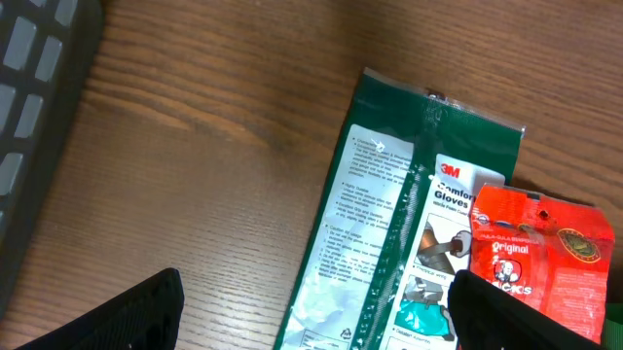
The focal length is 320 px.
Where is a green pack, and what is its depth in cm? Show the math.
Location: (422, 150)
Edges: (319, 208), (468, 256)
Span in pixels = sqrt((468 - 319)^2 + (256 - 208)^2) = 157 px
Actual span ≈ 11.6 cm
Distance from the camera = focal length * actual span / span in pixels = 320 * 11.6 / 157 = 23.6 cm
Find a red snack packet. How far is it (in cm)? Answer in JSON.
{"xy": [543, 237], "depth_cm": 22.7}
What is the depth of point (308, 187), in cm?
24.8
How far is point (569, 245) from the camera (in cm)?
22.5
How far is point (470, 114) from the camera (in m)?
0.255
